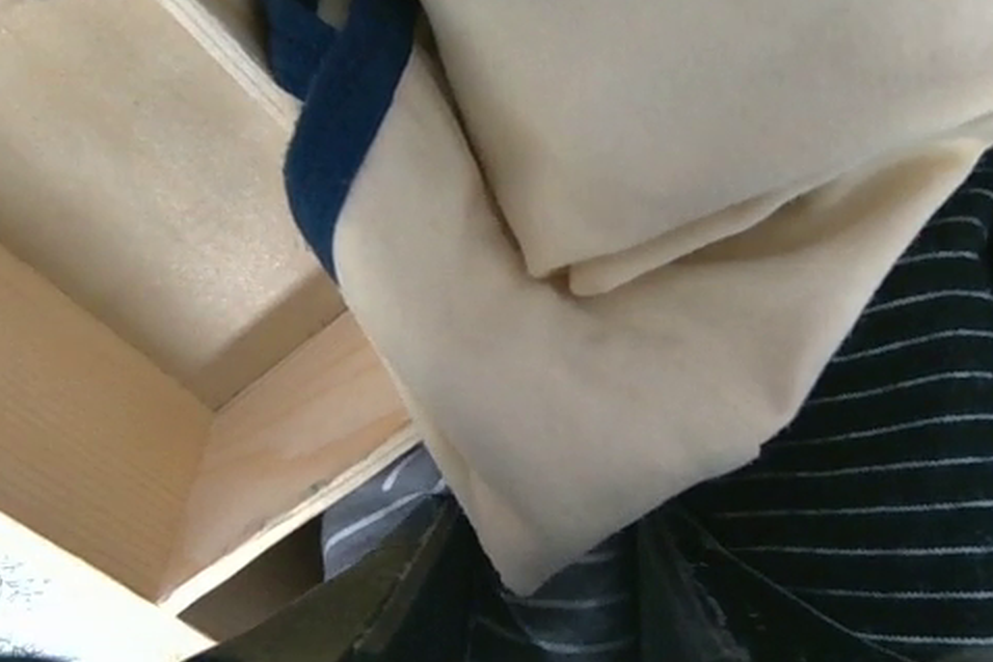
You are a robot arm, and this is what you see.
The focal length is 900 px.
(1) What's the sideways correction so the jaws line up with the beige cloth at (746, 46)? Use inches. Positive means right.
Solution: 0.7
